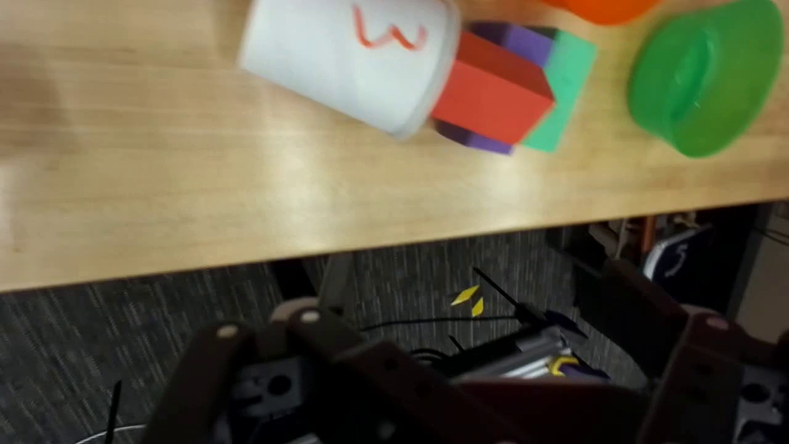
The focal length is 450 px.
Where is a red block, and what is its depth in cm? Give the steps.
Pixel: (497, 96)
Opposite edges: (482, 135), (513, 53)
Size in pixels = √((513 - 482)² + (135 - 53)²) = 88 px
Physical size ≈ 4.8 cm
Depth = focal length × physical size / size in pixels = 450 × 4.8 / 88 = 24.5 cm
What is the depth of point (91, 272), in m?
0.255
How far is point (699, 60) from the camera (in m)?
0.382
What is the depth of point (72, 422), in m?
1.488
